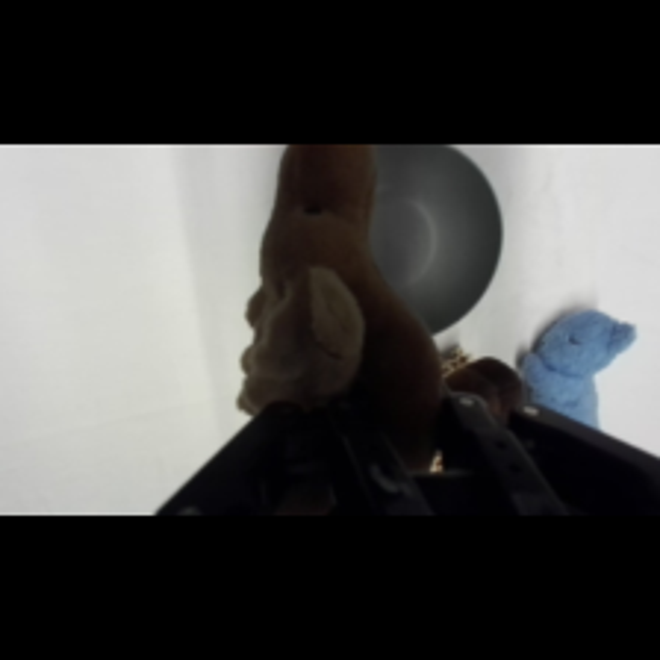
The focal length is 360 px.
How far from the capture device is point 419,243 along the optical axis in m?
0.37

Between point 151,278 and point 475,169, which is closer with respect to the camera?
point 475,169

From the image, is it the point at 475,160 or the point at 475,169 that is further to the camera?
the point at 475,160

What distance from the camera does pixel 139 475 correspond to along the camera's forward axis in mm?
433

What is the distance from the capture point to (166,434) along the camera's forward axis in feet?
1.38

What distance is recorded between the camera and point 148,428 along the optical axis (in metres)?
0.42

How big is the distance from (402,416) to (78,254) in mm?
401

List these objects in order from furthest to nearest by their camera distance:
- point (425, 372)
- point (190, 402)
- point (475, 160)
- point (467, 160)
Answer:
point (190, 402) → point (475, 160) → point (467, 160) → point (425, 372)

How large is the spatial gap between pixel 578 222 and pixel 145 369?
19.44 inches

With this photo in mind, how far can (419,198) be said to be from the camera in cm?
35.9

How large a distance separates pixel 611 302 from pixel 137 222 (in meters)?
0.51

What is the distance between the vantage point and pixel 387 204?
362mm

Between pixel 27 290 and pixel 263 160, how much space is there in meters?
0.29

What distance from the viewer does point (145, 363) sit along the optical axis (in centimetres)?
40.1

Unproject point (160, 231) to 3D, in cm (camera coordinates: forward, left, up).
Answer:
(37.0, 17.7, 10.7)

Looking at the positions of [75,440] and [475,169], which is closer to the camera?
[475,169]

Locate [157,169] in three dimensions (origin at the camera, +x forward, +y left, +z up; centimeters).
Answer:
(35.7, 17.4, 16.6)

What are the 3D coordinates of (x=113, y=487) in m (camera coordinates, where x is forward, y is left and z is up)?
(0.436, 0.267, -0.188)

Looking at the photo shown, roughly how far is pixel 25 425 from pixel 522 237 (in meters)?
0.60

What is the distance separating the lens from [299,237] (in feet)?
0.40

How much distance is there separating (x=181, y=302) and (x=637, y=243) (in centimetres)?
49.0

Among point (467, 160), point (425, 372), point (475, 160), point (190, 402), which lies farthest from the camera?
point (190, 402)

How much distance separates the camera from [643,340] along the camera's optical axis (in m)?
0.40
